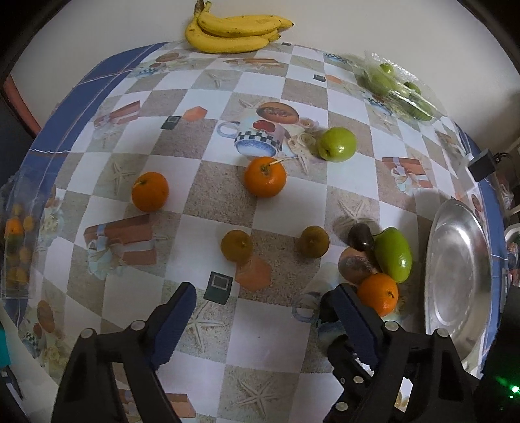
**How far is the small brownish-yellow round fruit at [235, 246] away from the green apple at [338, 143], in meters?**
0.141 meters.

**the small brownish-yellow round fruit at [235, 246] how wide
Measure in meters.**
0.025 meters.

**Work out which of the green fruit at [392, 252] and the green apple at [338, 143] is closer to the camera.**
The green fruit.

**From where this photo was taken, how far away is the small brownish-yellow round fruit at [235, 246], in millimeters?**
150 millimeters.

